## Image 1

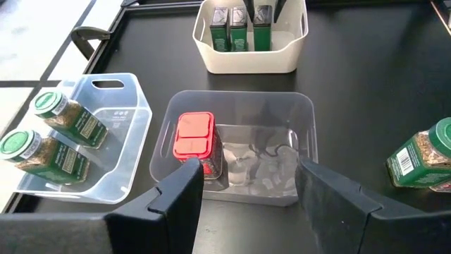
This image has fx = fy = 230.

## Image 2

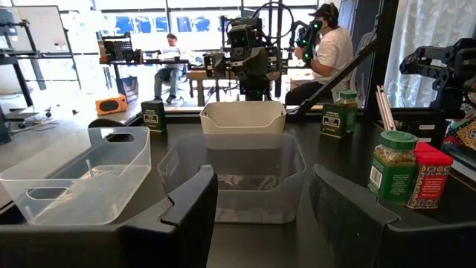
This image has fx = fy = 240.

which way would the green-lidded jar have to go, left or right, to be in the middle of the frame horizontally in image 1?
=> Right
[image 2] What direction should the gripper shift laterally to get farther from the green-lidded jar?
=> Left
